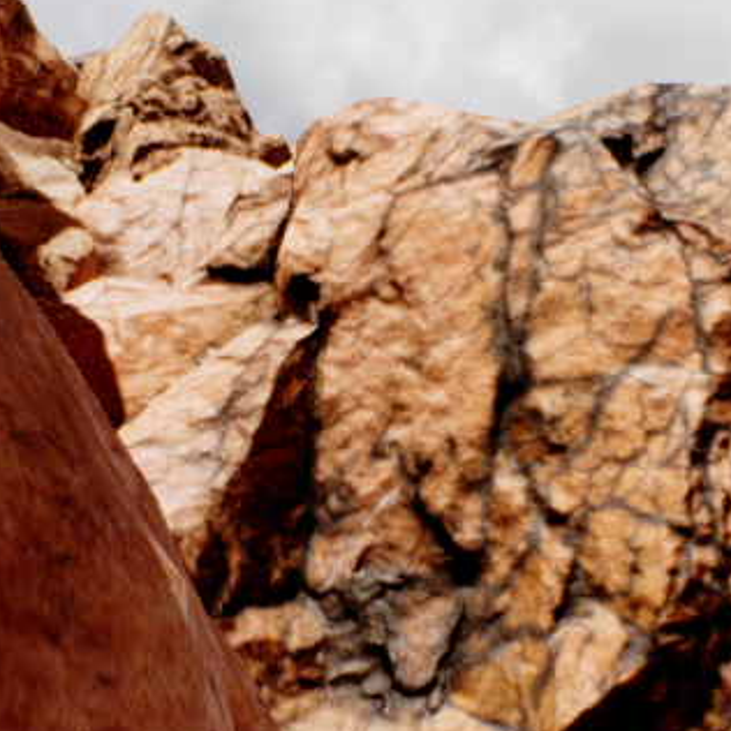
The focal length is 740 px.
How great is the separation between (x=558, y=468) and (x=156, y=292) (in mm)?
14900

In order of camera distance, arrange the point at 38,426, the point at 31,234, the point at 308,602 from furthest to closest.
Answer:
1. the point at 31,234
2. the point at 308,602
3. the point at 38,426

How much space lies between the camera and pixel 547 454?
17.0 metres

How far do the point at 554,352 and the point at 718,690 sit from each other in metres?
7.95

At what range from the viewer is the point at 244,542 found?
17.9 meters

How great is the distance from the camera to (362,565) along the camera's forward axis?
1858cm

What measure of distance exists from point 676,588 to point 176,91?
4595cm

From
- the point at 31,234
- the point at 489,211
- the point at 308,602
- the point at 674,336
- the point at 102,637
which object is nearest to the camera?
the point at 102,637

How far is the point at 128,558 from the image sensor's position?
3147 millimetres

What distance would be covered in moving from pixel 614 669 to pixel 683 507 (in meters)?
3.60

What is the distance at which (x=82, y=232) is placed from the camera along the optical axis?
39.9 m

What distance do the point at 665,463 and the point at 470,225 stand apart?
7800mm

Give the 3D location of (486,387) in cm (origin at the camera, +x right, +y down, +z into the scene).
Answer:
(292, 60, 1815)

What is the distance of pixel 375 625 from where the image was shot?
18163 millimetres

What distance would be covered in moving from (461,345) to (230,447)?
6309 millimetres

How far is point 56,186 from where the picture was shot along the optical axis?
1791 inches

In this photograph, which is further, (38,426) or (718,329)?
(718,329)

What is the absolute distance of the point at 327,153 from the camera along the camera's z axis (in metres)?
24.8

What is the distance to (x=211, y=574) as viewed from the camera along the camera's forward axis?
16562 mm

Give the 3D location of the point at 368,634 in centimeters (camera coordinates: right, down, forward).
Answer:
(7, 685, 1819)

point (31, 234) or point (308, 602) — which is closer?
point (308, 602)

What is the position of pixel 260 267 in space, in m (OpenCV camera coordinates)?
(-3.74, -3.36, 26.27)

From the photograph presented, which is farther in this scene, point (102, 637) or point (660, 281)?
point (660, 281)
